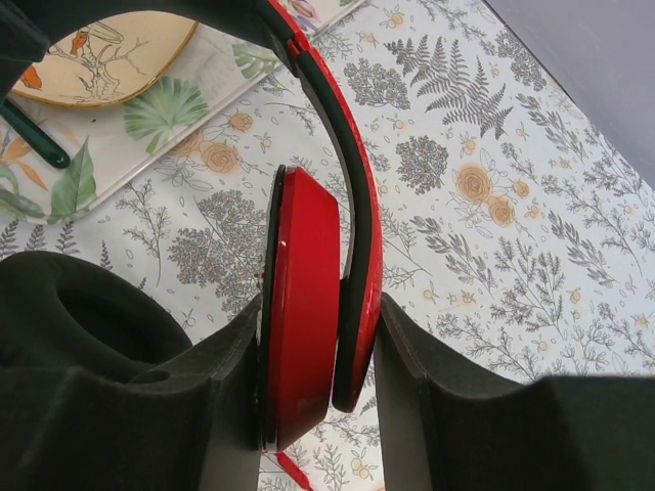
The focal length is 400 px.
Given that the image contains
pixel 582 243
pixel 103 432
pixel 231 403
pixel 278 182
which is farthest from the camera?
pixel 582 243

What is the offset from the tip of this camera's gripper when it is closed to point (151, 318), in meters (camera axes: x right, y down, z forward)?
(-0.077, 0.012, 0.029)

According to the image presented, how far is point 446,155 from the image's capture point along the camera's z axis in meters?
0.409

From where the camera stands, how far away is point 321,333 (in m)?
0.102

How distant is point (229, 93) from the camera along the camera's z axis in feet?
1.173

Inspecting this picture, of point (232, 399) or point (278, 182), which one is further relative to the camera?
point (278, 182)

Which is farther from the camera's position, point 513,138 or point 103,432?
point 513,138

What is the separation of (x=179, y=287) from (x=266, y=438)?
0.248 m

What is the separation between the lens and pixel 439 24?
0.437 m

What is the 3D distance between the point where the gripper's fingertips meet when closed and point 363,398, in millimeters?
227

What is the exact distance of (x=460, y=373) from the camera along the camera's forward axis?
76 millimetres

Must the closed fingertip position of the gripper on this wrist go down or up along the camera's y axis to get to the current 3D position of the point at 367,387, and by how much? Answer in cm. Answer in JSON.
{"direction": "down", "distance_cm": 10.0}

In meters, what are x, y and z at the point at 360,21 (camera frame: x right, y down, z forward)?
(0.034, -0.235, 0.412)

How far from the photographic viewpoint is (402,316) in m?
0.116

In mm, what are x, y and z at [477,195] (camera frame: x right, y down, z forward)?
(153, -55, 410)

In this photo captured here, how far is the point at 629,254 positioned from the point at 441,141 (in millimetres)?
255

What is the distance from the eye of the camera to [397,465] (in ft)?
0.283

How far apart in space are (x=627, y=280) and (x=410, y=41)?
0.354m

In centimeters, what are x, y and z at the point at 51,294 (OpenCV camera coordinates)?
(-9.8, 1.6, 14.1)

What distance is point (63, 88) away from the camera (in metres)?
0.307

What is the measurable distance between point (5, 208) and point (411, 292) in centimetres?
33.0

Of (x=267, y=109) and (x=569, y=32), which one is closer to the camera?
(x=267, y=109)

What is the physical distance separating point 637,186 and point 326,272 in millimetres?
522

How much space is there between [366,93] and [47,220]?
11.84 inches

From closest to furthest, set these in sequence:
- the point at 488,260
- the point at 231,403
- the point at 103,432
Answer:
the point at 103,432, the point at 231,403, the point at 488,260

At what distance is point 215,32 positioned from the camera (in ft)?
1.188

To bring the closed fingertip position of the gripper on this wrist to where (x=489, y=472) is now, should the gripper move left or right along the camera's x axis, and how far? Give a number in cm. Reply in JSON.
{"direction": "right", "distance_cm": 2.0}
